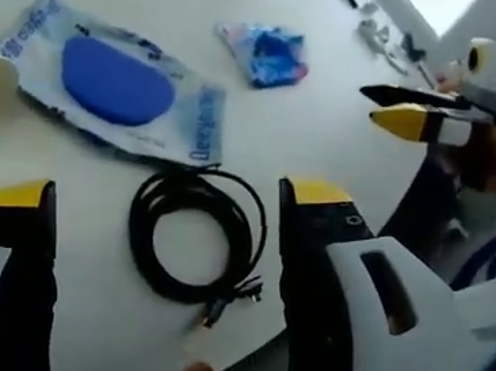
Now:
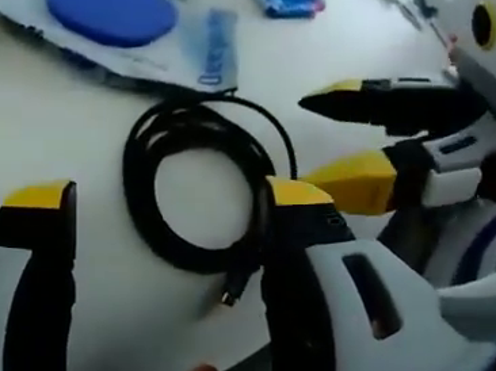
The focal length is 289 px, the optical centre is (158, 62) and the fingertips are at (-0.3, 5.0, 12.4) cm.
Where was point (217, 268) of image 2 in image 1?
[200, 300]
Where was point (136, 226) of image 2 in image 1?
[139, 270]
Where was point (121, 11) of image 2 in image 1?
[127, 92]
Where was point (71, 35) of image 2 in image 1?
[85, 115]
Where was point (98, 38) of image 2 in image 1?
[108, 117]
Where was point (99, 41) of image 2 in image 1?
[109, 119]
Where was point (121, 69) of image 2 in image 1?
[127, 147]
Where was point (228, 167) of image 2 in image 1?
[213, 225]
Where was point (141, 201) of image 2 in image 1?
[144, 250]
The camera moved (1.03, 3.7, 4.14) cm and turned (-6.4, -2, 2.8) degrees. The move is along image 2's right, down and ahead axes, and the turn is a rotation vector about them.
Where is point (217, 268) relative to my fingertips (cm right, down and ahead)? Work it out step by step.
Same point in image 1: (200, 300)
Lens distortion: too large to triangulate
Depth ≈ 13.0 cm
Right of the camera ≈ 3.3 cm
Down from the camera ≈ 11.7 cm
From the fingertips = (right, down, depth) − fingertips = (3.3, 11.7, 13.0) − (-0.3, 5.0, 12.4) = (3.6, 6.7, 0.6) cm
Is that point where the fingertips would close? no
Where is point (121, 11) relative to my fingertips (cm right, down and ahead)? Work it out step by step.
Same point in image 1: (127, 92)
Lens distortion: small
Corrected for the turn = (127, 92) rotated by (6.4, 2, -2.8) degrees = (138, 61)
Parallax in y = 61 − 11 = 50 px
Pixels from centre = 61 − 62 = -1 px
Depth = (focal length × move down − pixels from centre × move ahead) / parallax = (289 × 3.7 − (-1) × 4.14) / 50 = (1069.3 − (-4.14)) / 50 = 1073.44 / 50 = 21.5 cm
Right of the camera = (x − centre x) × depth / focal length = (121 − 158) × 21.5 / 289 = -2.8 cm
Down from the camera = (y − centre y) × depth / focal length = (11 − 62) × 21.5 / 289 = -3.8 cm
From the fingertips = (right, down, depth) − fingertips = (-2.8, -3.8, 21.5) − (-0.3, 5.0, 12.4) = (-2.5, -8.8, 9.1) cm
Is that point where the fingertips would close? no
